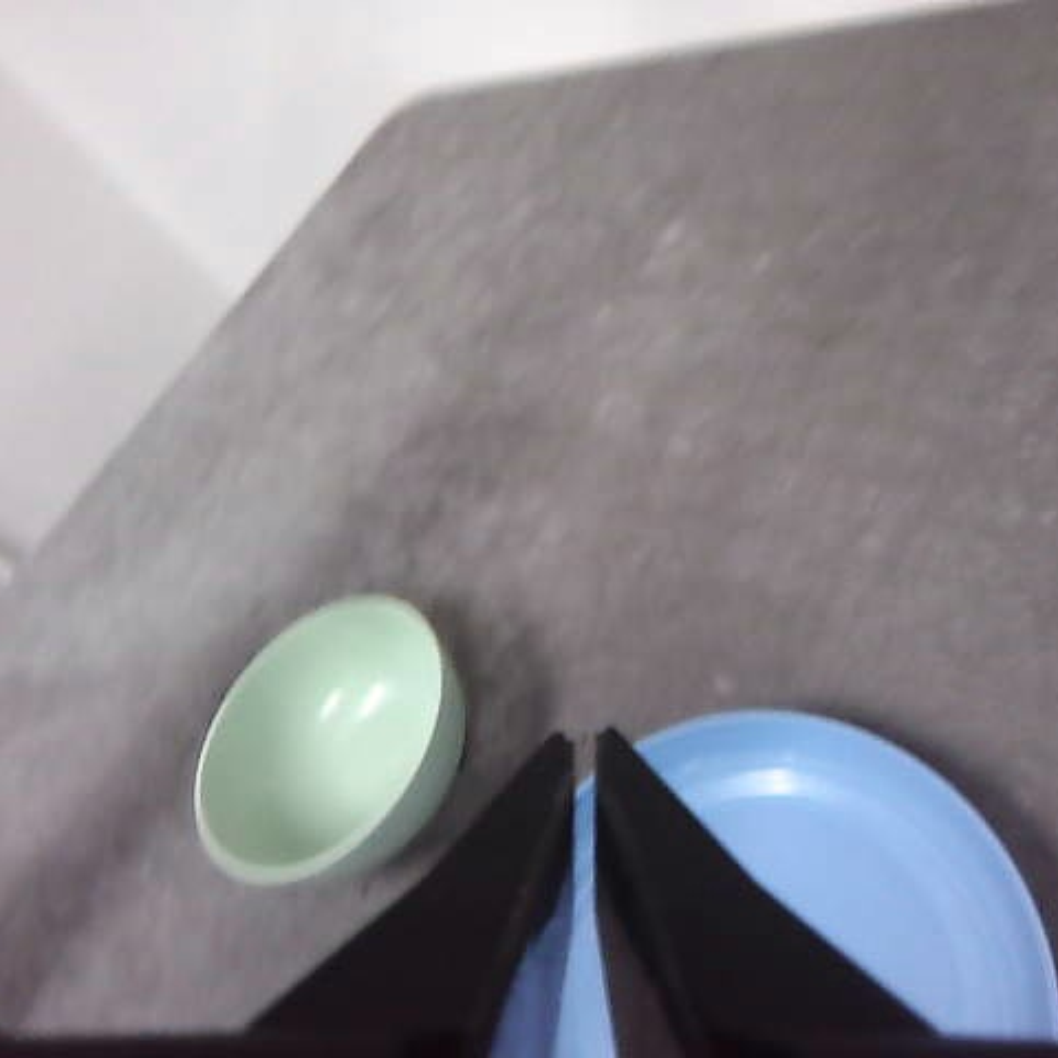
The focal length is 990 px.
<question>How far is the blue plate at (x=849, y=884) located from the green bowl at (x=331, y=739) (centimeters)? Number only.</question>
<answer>27.2</answer>
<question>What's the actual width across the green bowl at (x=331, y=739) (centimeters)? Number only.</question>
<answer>13.5</answer>
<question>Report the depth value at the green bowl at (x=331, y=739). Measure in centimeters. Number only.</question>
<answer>50.8</answer>
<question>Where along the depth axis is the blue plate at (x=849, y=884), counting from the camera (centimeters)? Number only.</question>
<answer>35.3</answer>
